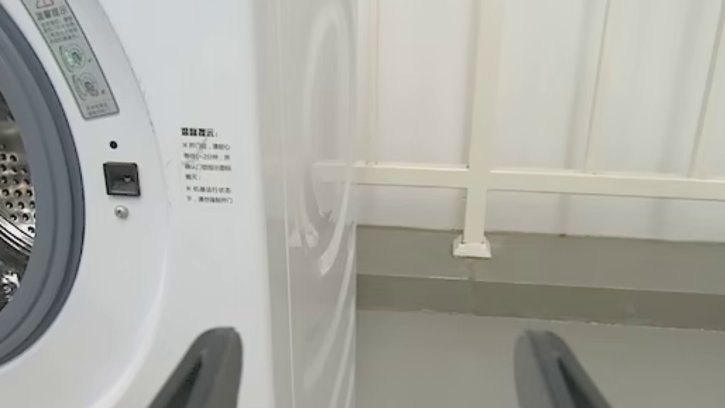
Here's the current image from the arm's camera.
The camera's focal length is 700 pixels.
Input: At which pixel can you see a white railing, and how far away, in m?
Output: x=722, y=181, 1.34 metres
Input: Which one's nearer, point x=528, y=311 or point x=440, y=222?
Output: point x=528, y=311
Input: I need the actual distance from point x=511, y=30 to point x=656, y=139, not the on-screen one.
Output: 0.36 metres
